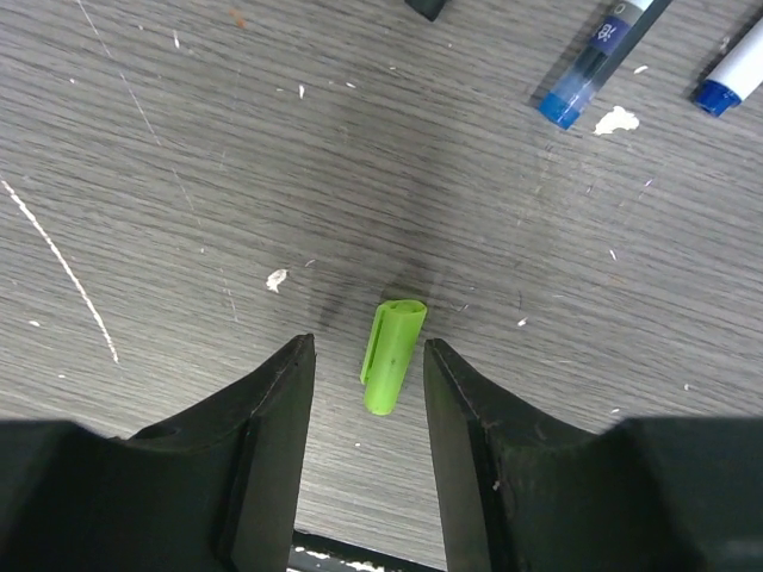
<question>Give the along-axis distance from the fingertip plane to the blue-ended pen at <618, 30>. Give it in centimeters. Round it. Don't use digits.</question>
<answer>Three centimetres</answer>
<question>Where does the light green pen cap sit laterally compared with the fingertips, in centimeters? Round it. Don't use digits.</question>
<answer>One centimetre to the right</answer>
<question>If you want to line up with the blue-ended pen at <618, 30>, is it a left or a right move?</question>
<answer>Right</answer>
